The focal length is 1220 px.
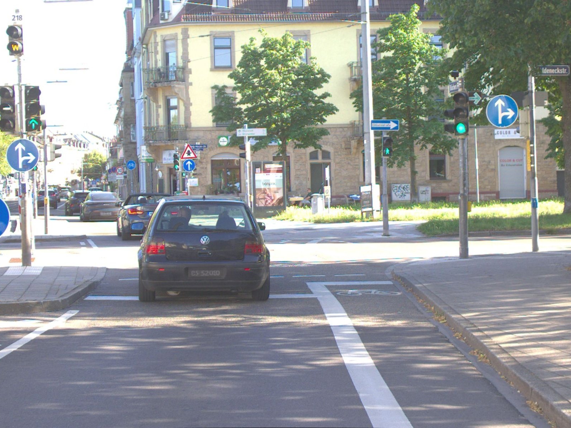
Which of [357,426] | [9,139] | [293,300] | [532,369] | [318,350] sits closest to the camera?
[357,426]

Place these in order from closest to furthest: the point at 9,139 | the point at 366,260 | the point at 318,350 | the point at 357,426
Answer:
1. the point at 357,426
2. the point at 318,350
3. the point at 9,139
4. the point at 366,260

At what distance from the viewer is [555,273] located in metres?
17.7

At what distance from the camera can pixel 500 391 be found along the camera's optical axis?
918 centimetres

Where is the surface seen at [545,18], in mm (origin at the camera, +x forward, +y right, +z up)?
(19093, 4059, 3039)

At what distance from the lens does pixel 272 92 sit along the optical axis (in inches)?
2345

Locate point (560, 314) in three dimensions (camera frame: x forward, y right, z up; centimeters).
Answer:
(1292, 289, -105)

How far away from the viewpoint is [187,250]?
14.9 meters

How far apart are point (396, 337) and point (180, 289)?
11.7 feet

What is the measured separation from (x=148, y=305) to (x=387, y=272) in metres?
6.29

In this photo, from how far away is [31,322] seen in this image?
13512 millimetres

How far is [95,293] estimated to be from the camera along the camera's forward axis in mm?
16567

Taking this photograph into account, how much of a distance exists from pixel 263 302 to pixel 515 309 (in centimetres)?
345

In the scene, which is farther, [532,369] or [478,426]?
[532,369]

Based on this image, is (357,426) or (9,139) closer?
(357,426)

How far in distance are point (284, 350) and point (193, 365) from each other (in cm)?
117

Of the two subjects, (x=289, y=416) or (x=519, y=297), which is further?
(x=519, y=297)

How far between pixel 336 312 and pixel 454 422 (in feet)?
21.5

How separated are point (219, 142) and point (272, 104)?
391cm

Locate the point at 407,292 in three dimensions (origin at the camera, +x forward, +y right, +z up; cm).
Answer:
(1709, 170, -109)

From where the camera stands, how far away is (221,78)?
242 ft

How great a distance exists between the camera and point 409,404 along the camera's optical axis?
28.4 feet

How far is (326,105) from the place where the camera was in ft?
199
